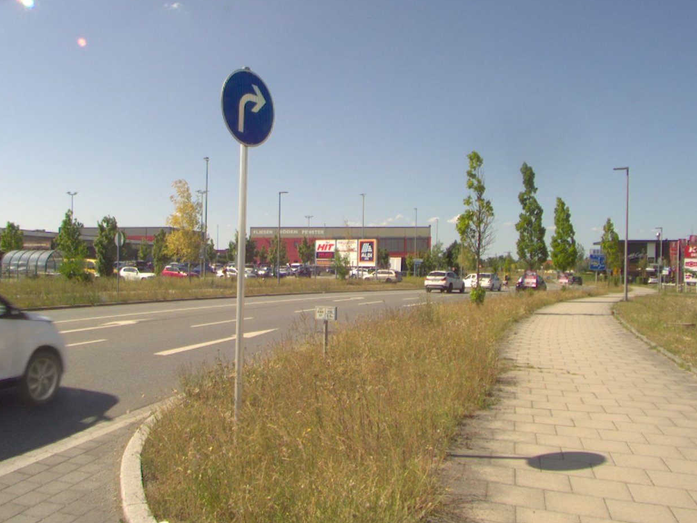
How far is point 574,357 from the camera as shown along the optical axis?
10143mm

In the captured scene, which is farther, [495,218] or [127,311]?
[495,218]

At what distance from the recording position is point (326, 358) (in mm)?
8008

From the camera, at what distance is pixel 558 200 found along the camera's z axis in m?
41.9

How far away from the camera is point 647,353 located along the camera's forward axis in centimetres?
1061

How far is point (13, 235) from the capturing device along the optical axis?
5232 centimetres

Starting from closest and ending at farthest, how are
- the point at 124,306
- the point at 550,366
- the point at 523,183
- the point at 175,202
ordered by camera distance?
the point at 550,366 → the point at 124,306 → the point at 523,183 → the point at 175,202

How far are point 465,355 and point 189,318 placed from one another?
926cm

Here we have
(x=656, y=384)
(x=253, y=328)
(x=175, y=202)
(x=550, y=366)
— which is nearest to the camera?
(x=656, y=384)

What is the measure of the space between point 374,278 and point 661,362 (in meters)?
55.8

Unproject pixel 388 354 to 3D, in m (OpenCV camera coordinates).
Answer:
(0.58, 1.36, 8.64)

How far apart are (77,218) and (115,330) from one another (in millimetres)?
45363

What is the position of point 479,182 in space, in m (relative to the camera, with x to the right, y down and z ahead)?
(4.56, -2.69, 20.59)

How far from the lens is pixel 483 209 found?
68.5 feet

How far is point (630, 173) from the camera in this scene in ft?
108

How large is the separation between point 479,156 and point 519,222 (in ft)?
42.1

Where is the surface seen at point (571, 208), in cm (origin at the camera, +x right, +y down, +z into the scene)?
(1541, -360, 4150)

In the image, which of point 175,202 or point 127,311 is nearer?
point 127,311

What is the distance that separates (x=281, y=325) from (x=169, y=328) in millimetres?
3081

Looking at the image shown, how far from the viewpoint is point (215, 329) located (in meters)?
13.1

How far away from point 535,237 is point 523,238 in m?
0.63

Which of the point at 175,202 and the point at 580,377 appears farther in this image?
the point at 175,202

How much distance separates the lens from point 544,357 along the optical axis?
10.1m
